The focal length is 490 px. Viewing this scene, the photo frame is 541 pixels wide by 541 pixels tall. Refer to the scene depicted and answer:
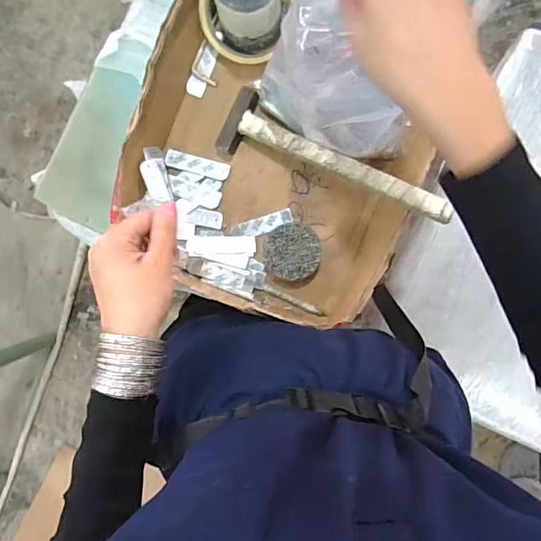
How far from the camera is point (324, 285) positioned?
50.7 centimetres

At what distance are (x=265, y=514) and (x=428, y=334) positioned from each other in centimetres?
53.0

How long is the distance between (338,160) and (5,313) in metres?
1.225

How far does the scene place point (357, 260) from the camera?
1.638 feet

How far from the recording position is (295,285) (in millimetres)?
509

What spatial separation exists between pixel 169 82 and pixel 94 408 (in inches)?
12.19

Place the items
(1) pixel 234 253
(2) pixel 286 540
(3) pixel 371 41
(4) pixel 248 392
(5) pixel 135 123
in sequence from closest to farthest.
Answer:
(2) pixel 286 540 → (3) pixel 371 41 → (4) pixel 248 392 → (5) pixel 135 123 → (1) pixel 234 253

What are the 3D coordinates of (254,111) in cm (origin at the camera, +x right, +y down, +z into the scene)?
(-1.5, -16.0, 49.5)

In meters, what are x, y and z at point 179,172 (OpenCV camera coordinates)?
(-0.093, -0.100, 0.503)

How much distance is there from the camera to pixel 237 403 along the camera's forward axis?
0.360 metres

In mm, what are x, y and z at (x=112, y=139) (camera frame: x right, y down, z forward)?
(-161, -134, 509)

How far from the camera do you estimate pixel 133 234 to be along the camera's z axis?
36.6 cm

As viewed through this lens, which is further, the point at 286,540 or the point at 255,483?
the point at 255,483

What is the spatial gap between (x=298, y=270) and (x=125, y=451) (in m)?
0.232

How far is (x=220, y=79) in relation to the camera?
499 millimetres

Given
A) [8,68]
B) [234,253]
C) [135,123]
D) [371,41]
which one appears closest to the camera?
[371,41]

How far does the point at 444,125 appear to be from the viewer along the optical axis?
0.266m

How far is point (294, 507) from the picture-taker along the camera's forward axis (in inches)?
8.02

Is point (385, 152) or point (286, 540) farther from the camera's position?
point (385, 152)

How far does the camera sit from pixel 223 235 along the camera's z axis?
50.7cm

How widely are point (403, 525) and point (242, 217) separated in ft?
1.195

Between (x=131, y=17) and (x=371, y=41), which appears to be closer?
(x=371, y=41)

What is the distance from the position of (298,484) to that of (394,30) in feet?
0.796
